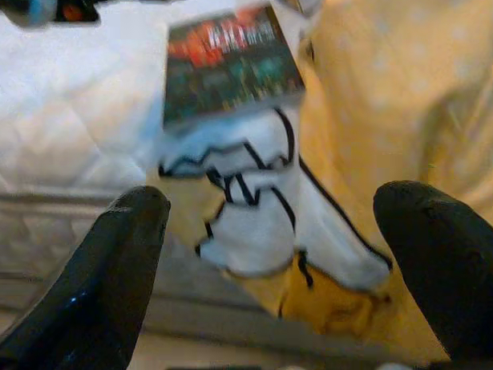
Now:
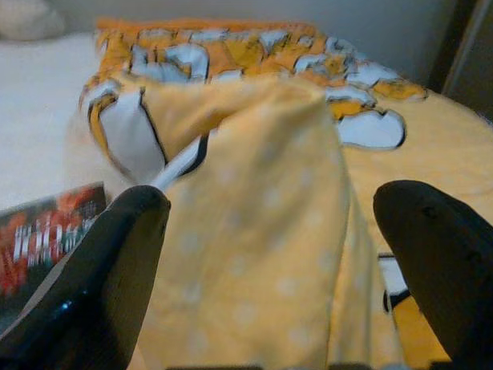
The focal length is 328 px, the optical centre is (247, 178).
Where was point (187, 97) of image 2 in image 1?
out of view
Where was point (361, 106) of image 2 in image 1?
out of view
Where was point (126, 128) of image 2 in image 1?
out of view
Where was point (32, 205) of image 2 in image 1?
[216, 15]
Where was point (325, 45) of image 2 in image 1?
out of view
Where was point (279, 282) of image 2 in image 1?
[451, 33]
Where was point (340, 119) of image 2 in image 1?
out of view
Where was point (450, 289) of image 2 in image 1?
on the gripper
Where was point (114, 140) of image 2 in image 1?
out of view
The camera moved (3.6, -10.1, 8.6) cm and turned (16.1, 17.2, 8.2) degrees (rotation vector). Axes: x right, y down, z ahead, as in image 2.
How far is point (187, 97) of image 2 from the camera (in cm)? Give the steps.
Same point in image 1: out of view, so can't triangulate
Depth ≈ 25.3 cm
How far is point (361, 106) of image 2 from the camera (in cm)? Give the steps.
Same point in image 1: out of view, so can't triangulate
Depth ≈ 56.3 cm
